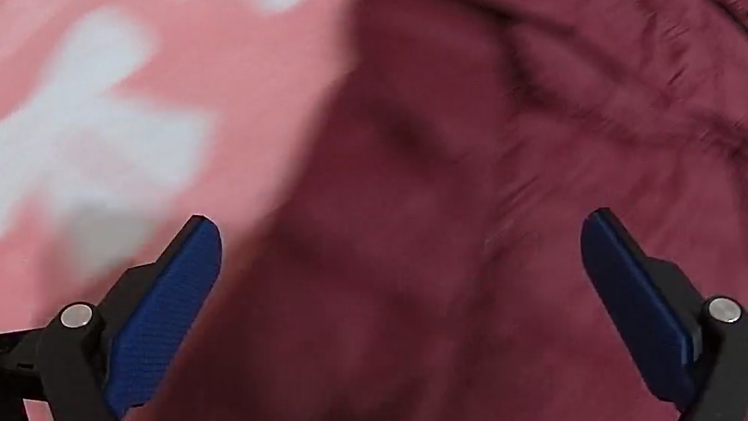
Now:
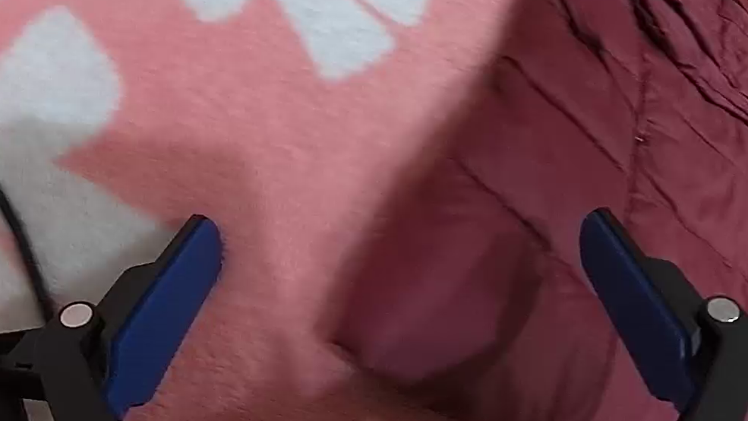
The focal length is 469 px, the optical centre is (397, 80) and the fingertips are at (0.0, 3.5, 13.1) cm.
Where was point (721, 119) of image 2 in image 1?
[645, 162]
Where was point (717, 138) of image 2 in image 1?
[637, 194]
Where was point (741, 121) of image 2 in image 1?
[681, 146]
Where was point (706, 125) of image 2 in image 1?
[619, 182]
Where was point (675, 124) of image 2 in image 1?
[561, 206]
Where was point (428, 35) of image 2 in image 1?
[198, 200]
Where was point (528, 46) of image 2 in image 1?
[324, 180]
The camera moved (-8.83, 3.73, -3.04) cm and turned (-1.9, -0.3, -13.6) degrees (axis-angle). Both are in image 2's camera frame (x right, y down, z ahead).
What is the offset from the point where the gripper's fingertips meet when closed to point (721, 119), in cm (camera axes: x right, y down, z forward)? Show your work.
Match in image 1: (645, 162)
Lens distortion: too large to triangulate
Depth by eye ~ 23.7 cm
Right of the camera ~ 19.9 cm
Down from the camera ~ 2.4 cm
From the fingertips = (right, down, depth) - fingertips = (19.9, 2.4, 23.7) - (0.0, 3.5, 13.1) = (19.9, -1.1, 10.6) cm
Would the fingertips close on that exact spot? no
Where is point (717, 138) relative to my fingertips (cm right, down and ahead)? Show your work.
Match in image 1: (637, 194)
Lens distortion: too large to triangulate
Depth by eye ~ 21.9 cm
Right of the camera ~ 18.1 cm
Down from the camera ~ 3.3 cm
From the fingertips = (right, down, depth) - fingertips = (18.1, 3.3, 21.9) - (0.0, 3.5, 13.1) = (18.1, -0.2, 8.8) cm
Would the fingertips close on that exact spot? no
